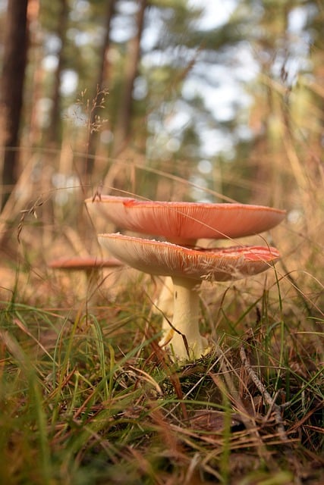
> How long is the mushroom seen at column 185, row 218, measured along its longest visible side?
approx. 15.9 cm
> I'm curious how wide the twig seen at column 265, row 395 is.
approx. 0.4 cm
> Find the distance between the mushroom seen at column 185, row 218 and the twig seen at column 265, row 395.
approx. 16.5 cm
